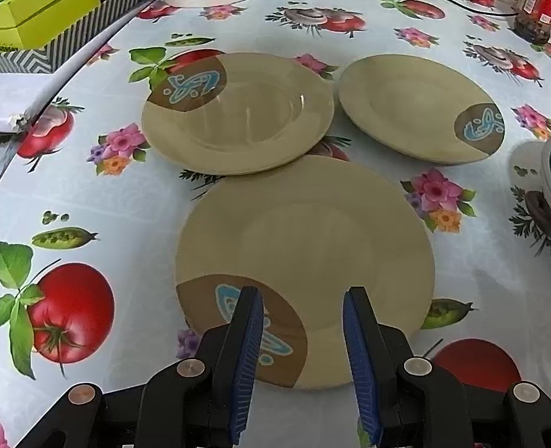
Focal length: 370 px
Prompt: Say which is nearer to the lens: the spot at (455, 207) or the spot at (276, 111).
1) the spot at (455, 207)
2) the spot at (276, 111)
Response: 1) the spot at (455, 207)

Prompt: What distance is there between the spot at (388, 312) and the spot at (101, 326)?
1) 164 mm
2) 337 mm
Response: 1) 164 mm

Prompt: How far off is the spot at (101, 326) from whoever took this picture?
1) 105 mm
2) 191 mm
Response: 2) 191 mm

Prompt: What distance is the spot at (336, 351) from the camera at?
1) 289 mm
2) 178 mm
Response: 2) 178 mm

Prompt: how far is the spot at (276, 111) from the spot at (336, 351) in real life
1) 122 mm
2) 184 mm
Response: 2) 184 mm

Prompt: Give me the range from the camera to the spot at (135, 300).
1) 101 mm
2) 403 mm
3) 201 mm
4) 50 mm
Response: 3) 201 mm

